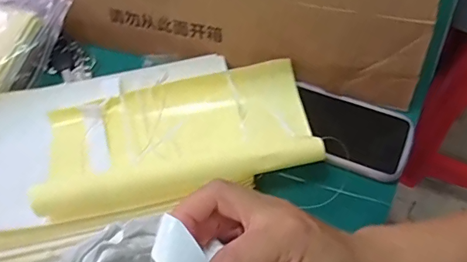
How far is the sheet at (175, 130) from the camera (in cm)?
46.7
